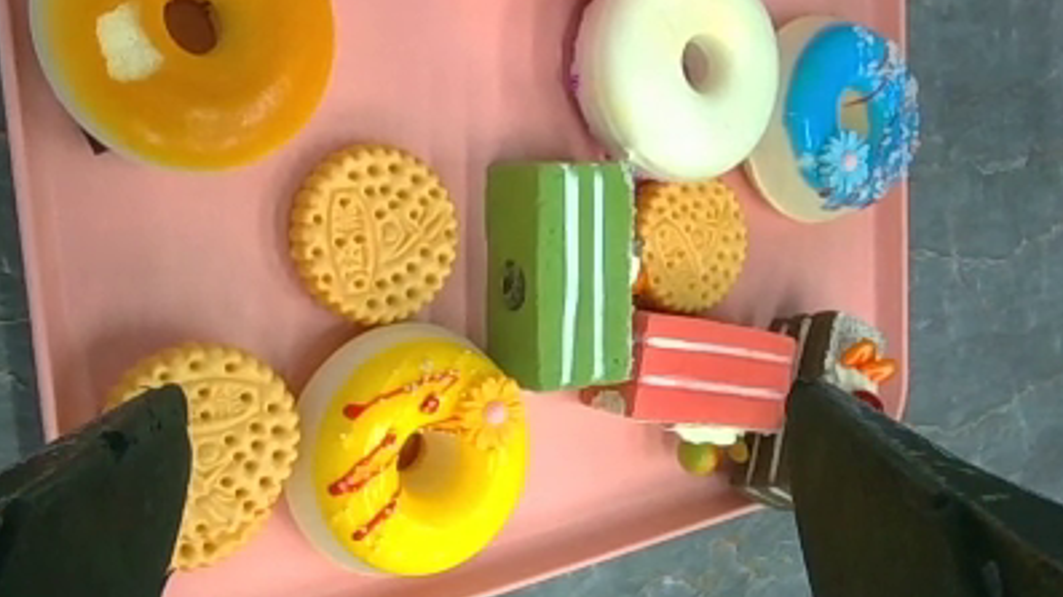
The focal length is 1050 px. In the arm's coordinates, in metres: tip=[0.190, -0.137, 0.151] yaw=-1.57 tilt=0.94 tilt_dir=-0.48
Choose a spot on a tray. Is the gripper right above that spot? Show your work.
Tray: pixel (135, 247)
Where the gripper would land: (199, 322)
Offset right in the picture ~ -0.016 m
Offset up in the picture ~ 0.019 m
Picture right, in the arm's axes = (cos(yaw), sin(yaw)) = (cos(-1.57), sin(-1.57)) = (0.001, -1.000)
Picture up, in the arm's axes = (-sin(yaw), cos(yaw)) = (1.000, 0.001)
Move = offset right * picture right + offset up * picture up = -0.016 * (0.001, -1.000) + 0.019 * (1.000, 0.001) = (0.019, 0.016) m
Goal = tip + move = (0.190, -0.137) + (0.019, 0.016) = (0.209, -0.121) m
Distance to move = sqrt(0.019**2 + 0.016**2) = 0.025 m
Lined up (within 0.02 m)? 0.025 >= 0.02, so no
